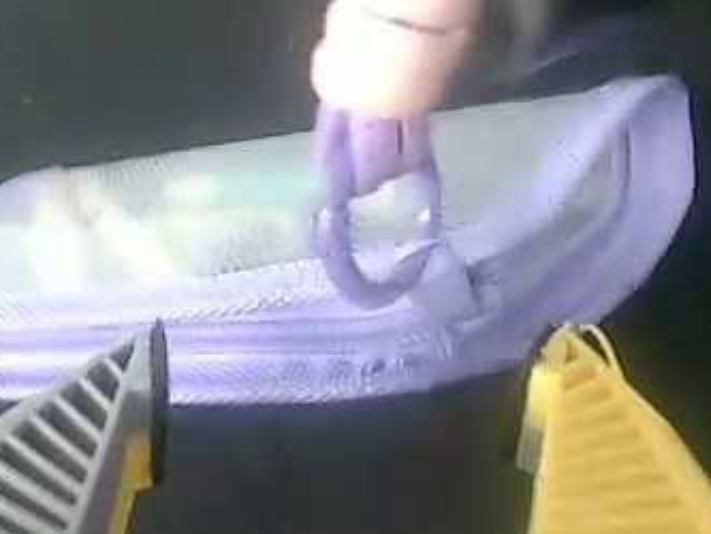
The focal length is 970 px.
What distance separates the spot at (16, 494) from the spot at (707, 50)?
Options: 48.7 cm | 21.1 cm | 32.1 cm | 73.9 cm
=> 21.1 cm
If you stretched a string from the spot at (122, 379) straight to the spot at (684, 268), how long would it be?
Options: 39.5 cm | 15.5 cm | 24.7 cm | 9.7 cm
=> 15.5 cm
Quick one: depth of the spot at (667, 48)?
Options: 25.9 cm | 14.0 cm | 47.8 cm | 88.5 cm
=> 25.9 cm
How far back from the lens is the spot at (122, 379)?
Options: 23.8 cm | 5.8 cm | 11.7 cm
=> 11.7 cm
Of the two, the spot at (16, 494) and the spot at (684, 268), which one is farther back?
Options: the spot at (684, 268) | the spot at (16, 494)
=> the spot at (684, 268)
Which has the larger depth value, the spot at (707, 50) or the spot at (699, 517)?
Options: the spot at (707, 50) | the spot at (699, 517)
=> the spot at (707, 50)
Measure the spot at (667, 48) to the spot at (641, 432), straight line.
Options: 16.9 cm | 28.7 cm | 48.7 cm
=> 16.9 cm
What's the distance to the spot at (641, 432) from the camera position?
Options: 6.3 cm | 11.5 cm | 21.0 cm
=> 11.5 cm
